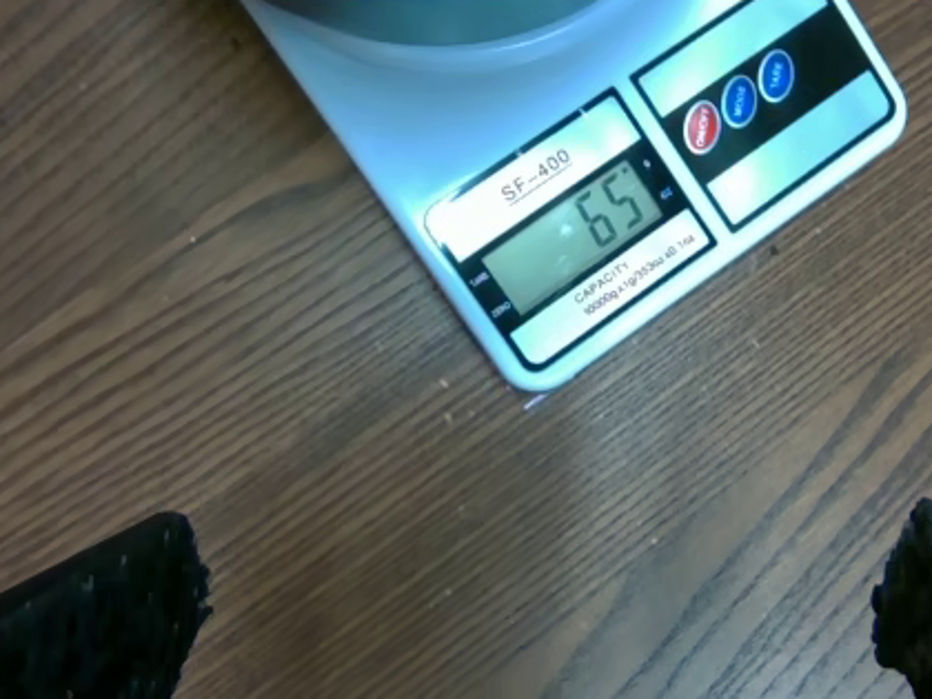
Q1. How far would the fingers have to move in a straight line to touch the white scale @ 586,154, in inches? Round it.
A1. 5in.

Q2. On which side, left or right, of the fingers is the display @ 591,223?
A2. Right.

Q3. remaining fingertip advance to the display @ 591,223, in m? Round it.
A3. 0.13m.

